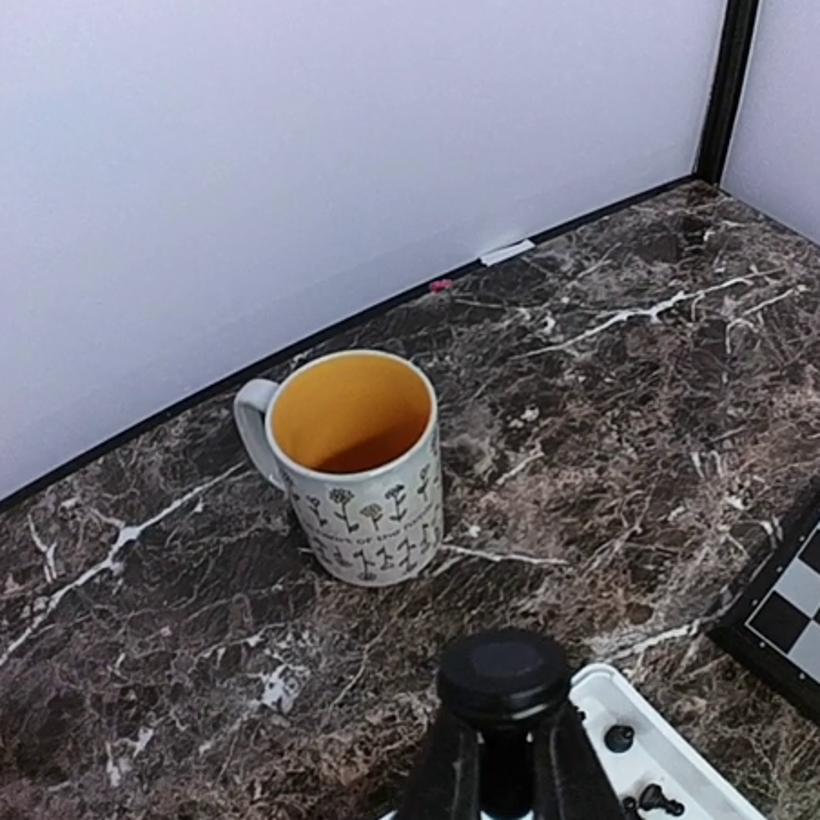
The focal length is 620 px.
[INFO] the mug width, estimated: 80 mm.
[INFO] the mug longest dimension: 137 mm.
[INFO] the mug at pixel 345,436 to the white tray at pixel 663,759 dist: 257 mm.
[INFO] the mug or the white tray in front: The white tray.
